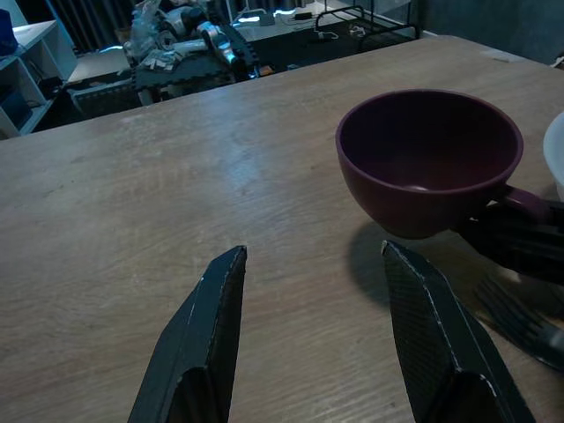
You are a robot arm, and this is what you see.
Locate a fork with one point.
<517, 317>
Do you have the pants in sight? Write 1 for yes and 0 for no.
0
